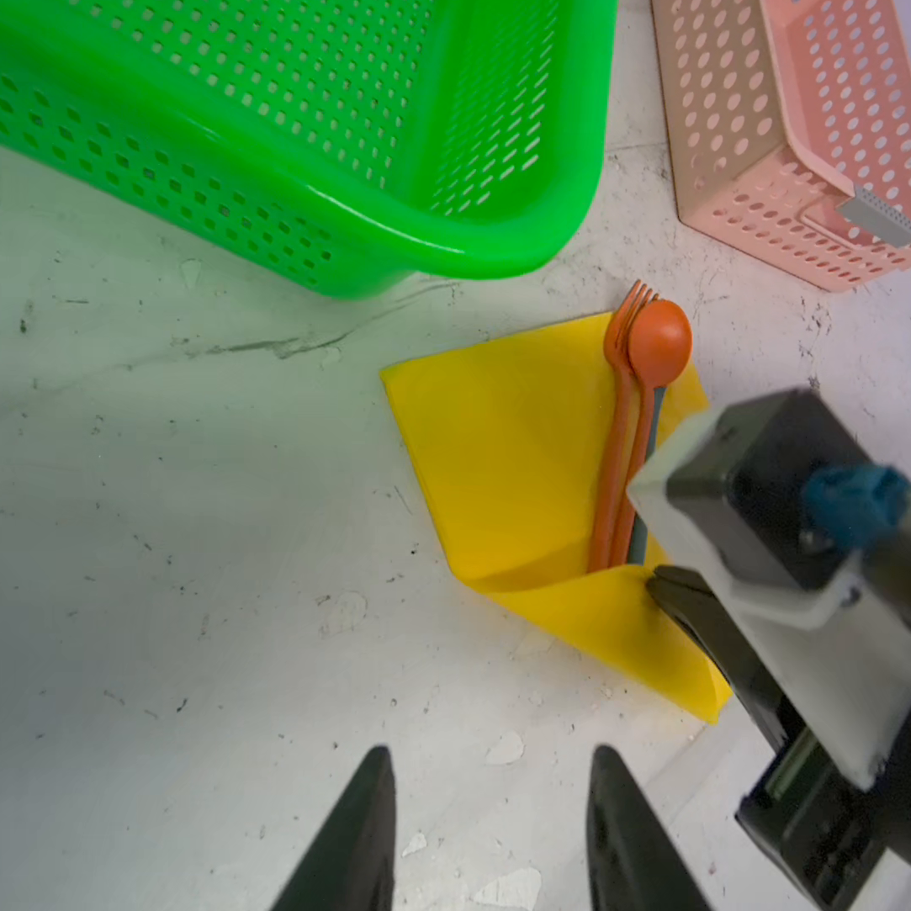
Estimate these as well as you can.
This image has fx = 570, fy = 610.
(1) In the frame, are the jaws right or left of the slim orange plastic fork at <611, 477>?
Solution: left
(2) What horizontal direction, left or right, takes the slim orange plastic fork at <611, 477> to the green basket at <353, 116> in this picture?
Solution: left
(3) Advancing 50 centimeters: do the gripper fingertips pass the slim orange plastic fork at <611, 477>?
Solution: yes
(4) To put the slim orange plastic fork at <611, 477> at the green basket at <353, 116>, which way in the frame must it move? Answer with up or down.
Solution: up
